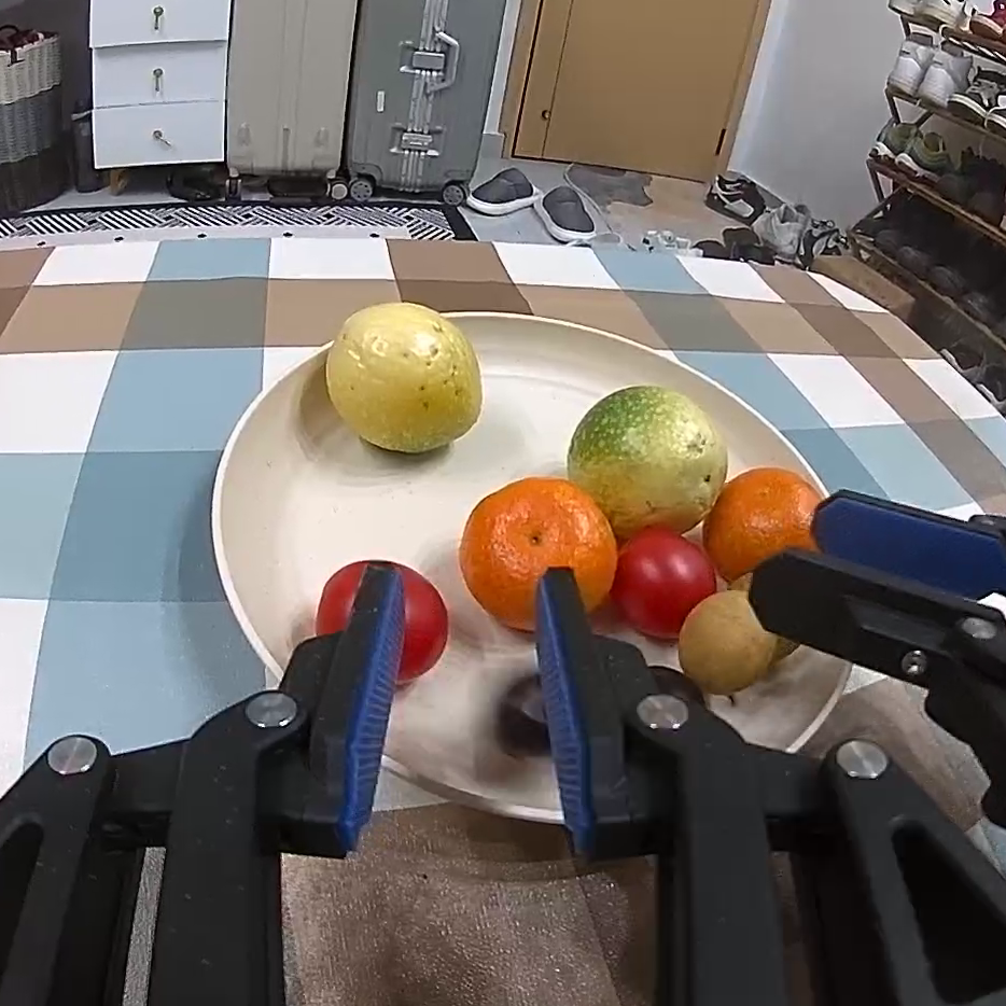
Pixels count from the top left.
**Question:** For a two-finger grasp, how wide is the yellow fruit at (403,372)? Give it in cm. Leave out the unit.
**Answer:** 4.9

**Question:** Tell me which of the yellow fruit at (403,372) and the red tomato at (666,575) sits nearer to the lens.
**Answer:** red tomato

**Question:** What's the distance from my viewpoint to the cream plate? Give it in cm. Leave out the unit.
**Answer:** 20.1

